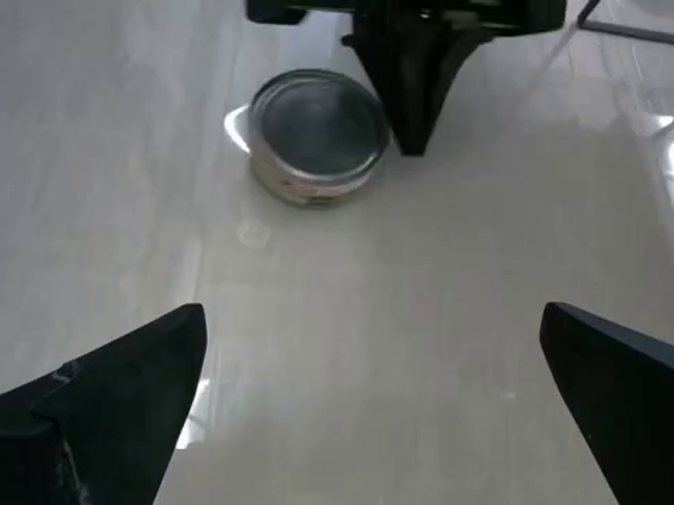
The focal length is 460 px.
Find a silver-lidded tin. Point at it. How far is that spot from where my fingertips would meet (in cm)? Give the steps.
Where the fingertips would meet: at (389, 331), depth: about 10.9 cm
Silver-lidded tin: at (372, 147), depth: about 27.3 cm
Forward = object depth - fingertip depth = 27.3 - 10.9 = 16.4 cm
Right of the fingertips: about 0.6 cm
Down from the fingertips: about -8.1 cm
Total distance = sqrt(forward^2 + right^2 + down^2) = sqrt(16.4^2 + 0.6^2 + (-8.1)^2) = 18.3 cm
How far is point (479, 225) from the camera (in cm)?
30.4
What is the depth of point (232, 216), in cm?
27.5
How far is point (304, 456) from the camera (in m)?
0.23
